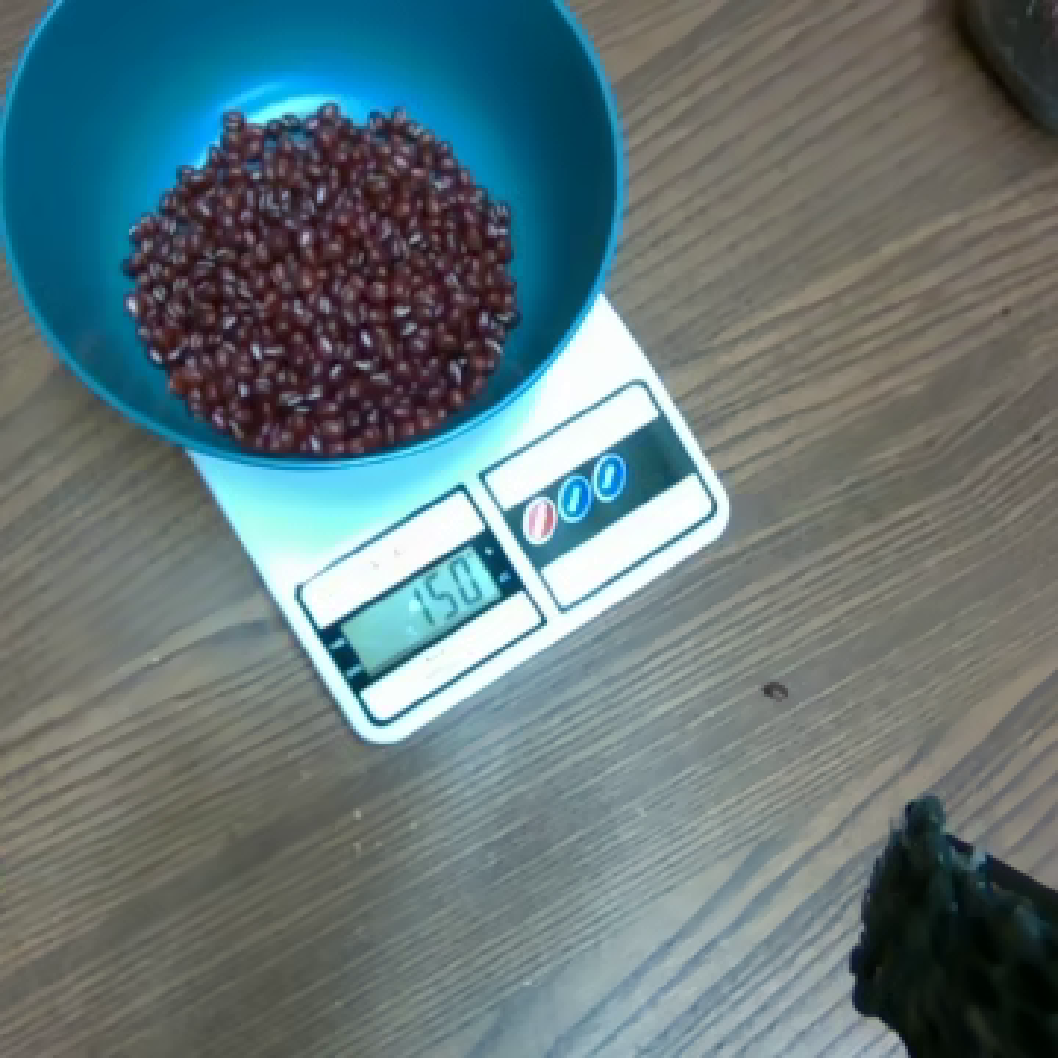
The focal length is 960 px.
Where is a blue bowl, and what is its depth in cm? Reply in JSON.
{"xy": [139, 69], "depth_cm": 28.9}
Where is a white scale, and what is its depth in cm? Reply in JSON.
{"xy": [439, 556], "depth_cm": 32.2}
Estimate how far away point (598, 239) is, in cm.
26.4
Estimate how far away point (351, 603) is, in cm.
31.8
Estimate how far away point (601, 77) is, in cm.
25.9
